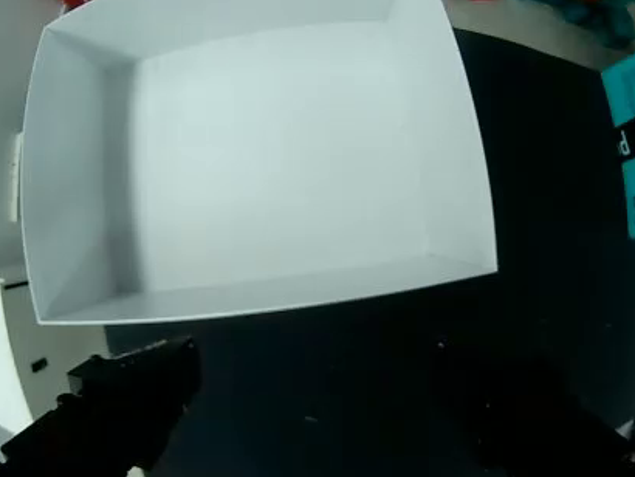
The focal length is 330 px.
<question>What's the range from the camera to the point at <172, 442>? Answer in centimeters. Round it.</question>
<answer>The camera is 35 centimeters from the point at <172, 442>.</answer>
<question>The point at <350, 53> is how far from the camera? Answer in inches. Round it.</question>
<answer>13 inches or so.</answer>
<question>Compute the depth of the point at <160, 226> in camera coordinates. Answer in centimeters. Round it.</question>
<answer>It's roughly 34 centimeters from the lens.</answer>
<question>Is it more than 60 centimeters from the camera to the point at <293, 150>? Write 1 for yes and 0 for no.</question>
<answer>0</answer>
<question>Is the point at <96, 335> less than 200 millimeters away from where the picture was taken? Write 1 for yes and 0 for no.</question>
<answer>0</answer>
